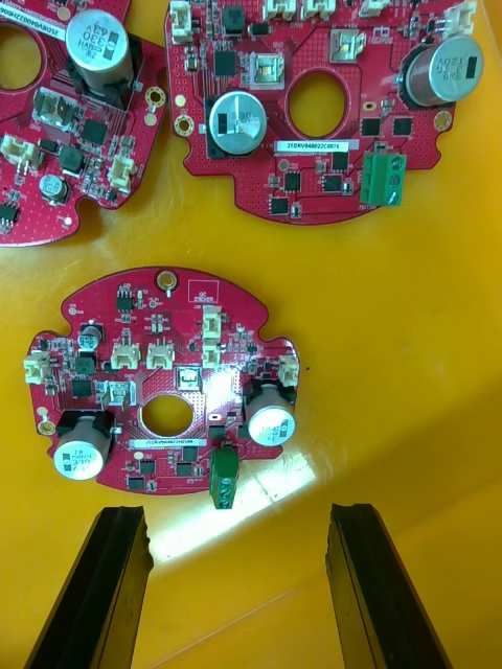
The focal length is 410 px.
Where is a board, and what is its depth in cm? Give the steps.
Position in the image: (209, 345)
Opposite edges: (25, 369), (295, 391)
Apparent size = √((295 - 25)² + (391 - 369)²) = 271 px
Real size ≈ 9.0 cm
Depth = focal length · real size / apparent size = 410 · 9.0 / 271 = 13.6 cm
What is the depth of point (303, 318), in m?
0.153
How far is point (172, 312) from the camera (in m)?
0.135
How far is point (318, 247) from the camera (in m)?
0.147
